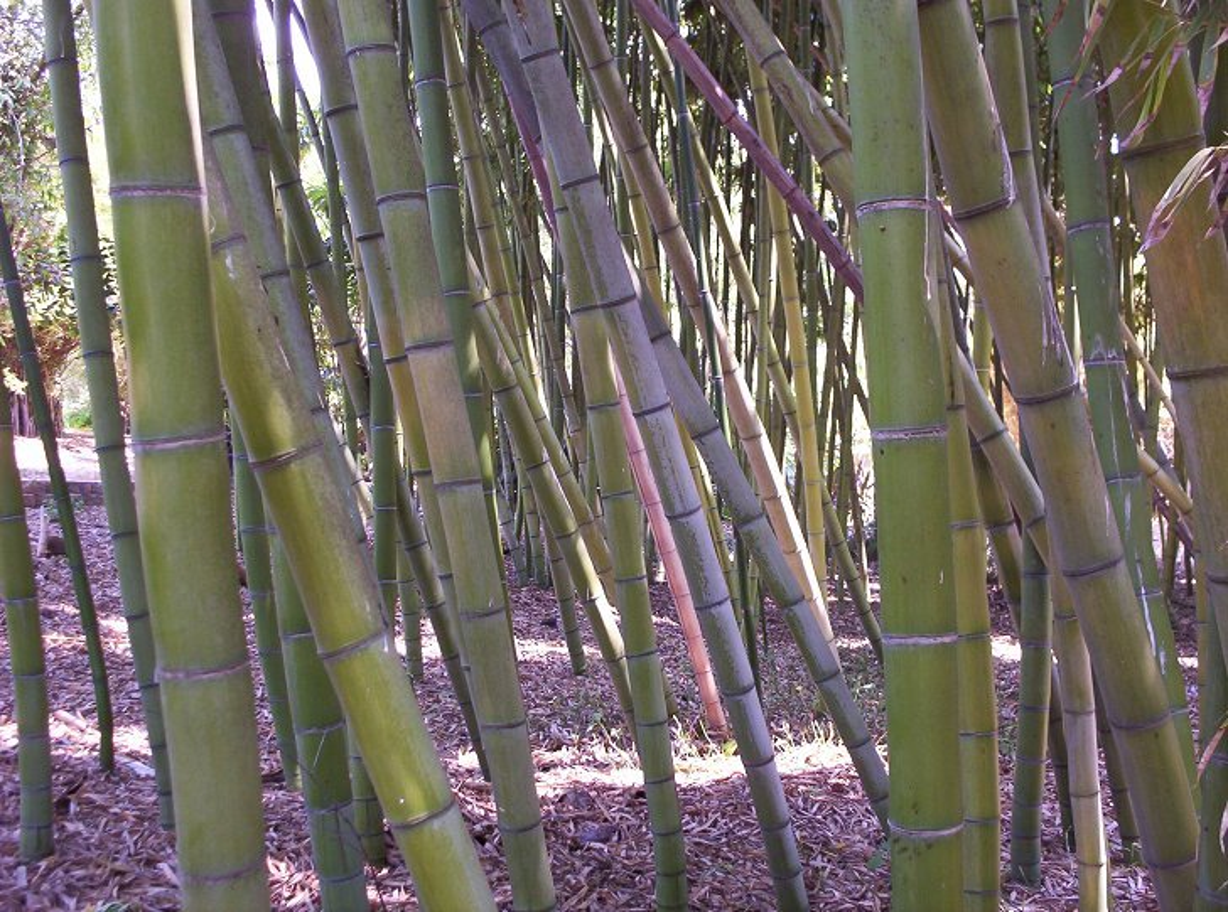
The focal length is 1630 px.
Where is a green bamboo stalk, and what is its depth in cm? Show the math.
Pixel: (334, 579)
Endpoints: (206, 147), (456, 902)
Apparent size = √((456 - 206)² + (902 - 147)²) = 795 px
True size ≈ 125.0 cm
Distance = focal length · true size / apparent size = 1630 · 125.0 / 795 = 256.3 cm
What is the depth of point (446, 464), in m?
3.217
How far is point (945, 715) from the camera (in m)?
2.542
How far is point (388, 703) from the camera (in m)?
2.564
